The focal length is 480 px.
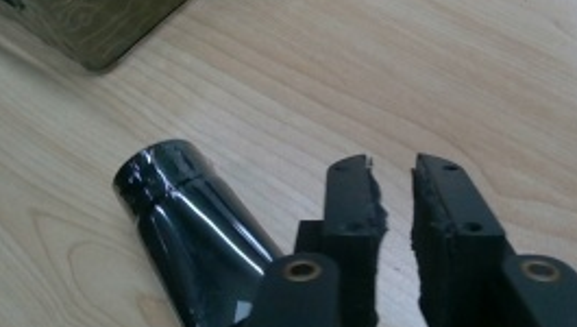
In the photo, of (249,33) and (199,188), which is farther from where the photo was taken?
(249,33)

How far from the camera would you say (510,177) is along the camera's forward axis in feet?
0.66

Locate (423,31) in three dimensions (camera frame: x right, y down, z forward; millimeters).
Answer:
(74, -72, 251)

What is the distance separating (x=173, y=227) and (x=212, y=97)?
9.2 centimetres

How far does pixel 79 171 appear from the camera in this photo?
0.24 m

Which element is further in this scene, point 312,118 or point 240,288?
point 312,118

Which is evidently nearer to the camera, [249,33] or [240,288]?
[240,288]

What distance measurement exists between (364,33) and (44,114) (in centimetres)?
17.5

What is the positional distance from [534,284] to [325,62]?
0.20 m

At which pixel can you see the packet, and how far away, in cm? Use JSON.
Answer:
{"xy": [197, 243], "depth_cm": 18.0}

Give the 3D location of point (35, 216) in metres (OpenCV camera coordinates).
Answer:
(-0.115, 0.025, 0.235)

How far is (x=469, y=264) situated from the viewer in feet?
0.24

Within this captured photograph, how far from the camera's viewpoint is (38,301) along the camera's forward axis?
0.21m

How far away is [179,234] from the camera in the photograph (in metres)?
0.18

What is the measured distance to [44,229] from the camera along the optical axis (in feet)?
0.76

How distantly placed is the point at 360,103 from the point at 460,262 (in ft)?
0.56

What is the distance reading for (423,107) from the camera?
22.7cm

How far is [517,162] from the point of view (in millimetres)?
204
